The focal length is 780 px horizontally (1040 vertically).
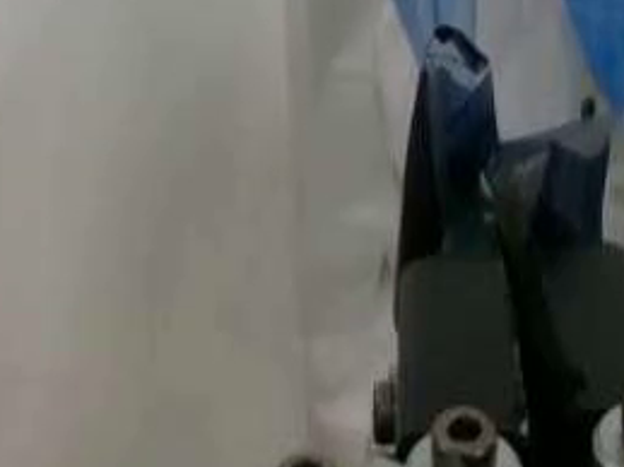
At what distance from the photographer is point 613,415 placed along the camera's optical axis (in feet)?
0.295

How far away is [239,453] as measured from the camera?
525 millimetres

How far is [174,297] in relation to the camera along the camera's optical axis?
548 mm

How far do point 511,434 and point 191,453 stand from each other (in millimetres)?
477

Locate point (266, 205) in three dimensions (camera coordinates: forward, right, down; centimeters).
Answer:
(50.0, -2.7, -1.3)

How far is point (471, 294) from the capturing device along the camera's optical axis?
11.5 centimetres

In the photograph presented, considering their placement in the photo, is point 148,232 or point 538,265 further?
point 148,232

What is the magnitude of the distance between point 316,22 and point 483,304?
315mm

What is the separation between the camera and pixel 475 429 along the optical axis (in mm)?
90

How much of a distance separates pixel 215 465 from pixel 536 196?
443 mm

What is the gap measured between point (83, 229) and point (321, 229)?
23.6cm

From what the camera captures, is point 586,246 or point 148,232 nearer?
point 586,246

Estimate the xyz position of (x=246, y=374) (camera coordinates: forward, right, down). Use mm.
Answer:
(517, -40, 68)

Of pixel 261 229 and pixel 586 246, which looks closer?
pixel 586 246

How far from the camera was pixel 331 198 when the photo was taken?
1.392 ft

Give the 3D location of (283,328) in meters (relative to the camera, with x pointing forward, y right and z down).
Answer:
(0.499, -0.016, 0.045)

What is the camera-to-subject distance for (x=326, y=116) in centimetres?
42.1

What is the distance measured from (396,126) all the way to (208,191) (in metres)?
0.171

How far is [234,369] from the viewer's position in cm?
52.4

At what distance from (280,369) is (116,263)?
14.7 cm

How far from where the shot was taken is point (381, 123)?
0.408 metres
